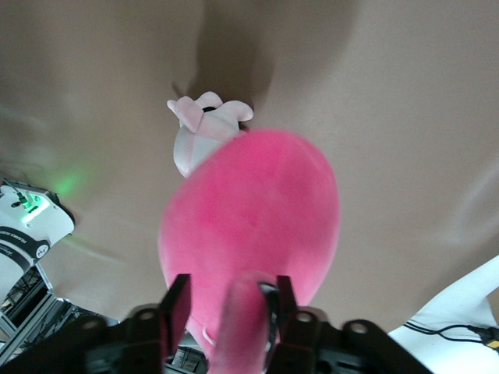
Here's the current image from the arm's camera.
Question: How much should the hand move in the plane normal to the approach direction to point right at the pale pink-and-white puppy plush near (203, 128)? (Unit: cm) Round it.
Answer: left 5 centimeters; up 12 centimeters

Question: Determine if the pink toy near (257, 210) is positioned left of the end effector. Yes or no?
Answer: no

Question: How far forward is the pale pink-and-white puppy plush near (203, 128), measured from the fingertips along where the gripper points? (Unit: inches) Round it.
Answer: 10 inches

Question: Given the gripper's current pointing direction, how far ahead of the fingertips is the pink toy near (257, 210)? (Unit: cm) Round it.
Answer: 3 centimeters

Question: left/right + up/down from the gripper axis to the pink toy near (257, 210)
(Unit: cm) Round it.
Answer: right 1 centimeter; up 5 centimeters

